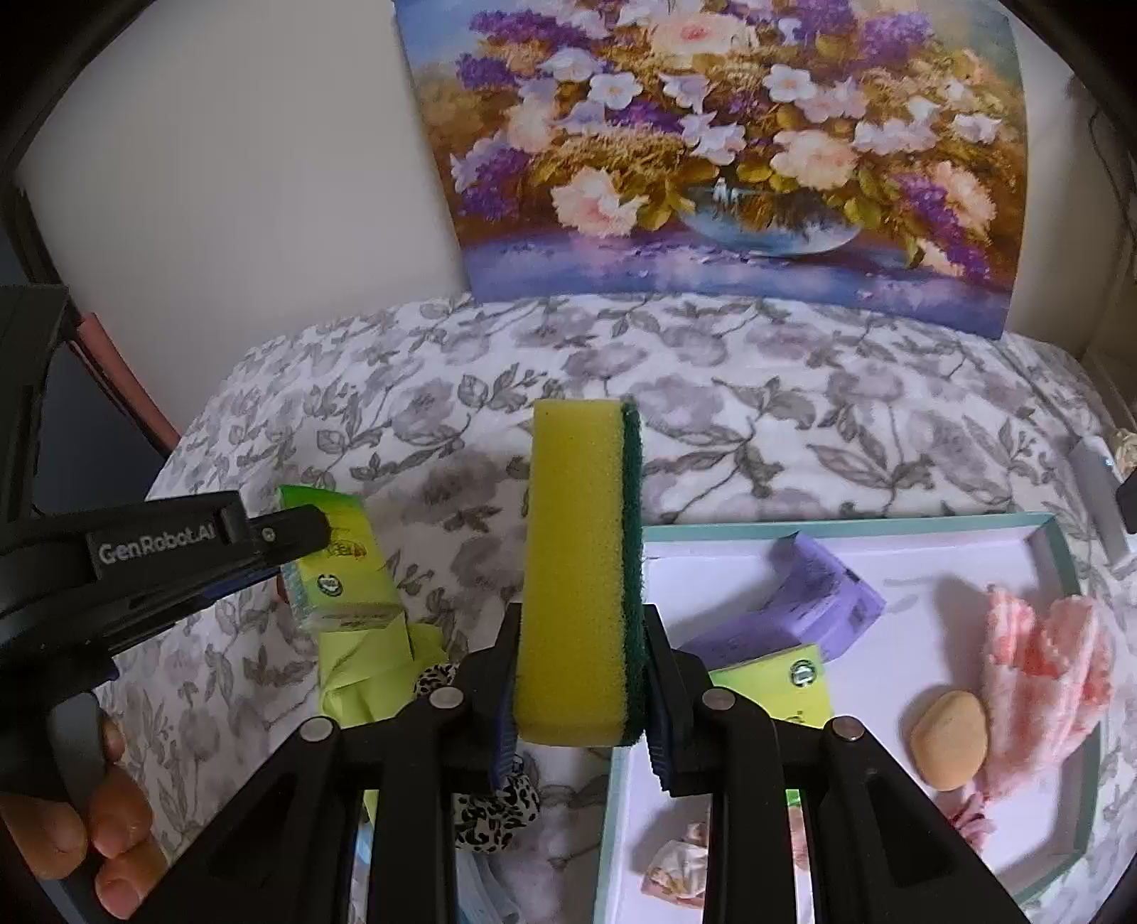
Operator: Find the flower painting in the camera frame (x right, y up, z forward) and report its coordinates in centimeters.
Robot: [9.8, 29.0, 28.7]
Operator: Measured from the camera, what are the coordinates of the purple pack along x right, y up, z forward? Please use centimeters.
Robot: [10.9, -4.6, 17.0]
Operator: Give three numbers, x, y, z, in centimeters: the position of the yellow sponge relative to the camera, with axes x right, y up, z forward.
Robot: [0.1, -3.3, 9.0]
